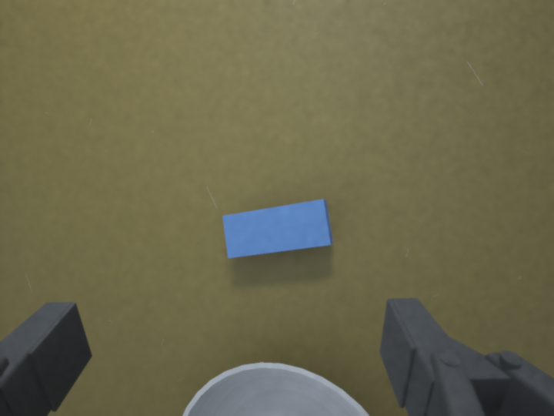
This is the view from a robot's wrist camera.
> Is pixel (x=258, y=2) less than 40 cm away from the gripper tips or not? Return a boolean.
true
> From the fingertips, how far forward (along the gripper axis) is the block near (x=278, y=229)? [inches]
I'd say 3.9 in.
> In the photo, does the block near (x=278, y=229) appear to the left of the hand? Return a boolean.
false
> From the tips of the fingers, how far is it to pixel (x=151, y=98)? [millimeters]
208 mm.
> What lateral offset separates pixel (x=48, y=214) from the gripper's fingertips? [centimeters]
That's 18.0 cm to the left.
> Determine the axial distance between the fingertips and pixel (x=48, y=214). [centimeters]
Pixel (x=48, y=214): 16.8 cm.
